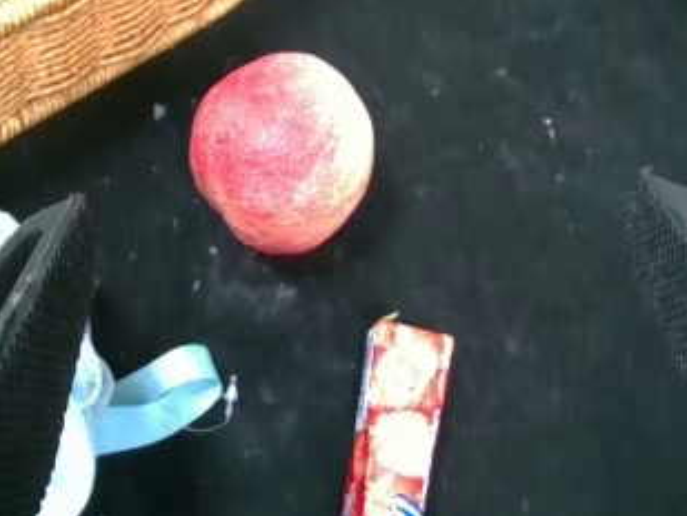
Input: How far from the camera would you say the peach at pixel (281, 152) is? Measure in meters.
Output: I'd estimate 0.231 meters.
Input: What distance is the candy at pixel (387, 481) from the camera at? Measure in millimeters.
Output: The candy at pixel (387, 481) sits about 247 millimeters away.
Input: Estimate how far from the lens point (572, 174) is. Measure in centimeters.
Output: 33.2 centimeters or so.
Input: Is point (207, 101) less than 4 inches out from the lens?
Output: no
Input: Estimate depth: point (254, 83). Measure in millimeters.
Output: 237 millimeters.
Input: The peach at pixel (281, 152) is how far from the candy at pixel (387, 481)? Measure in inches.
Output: 4.6 inches or so.
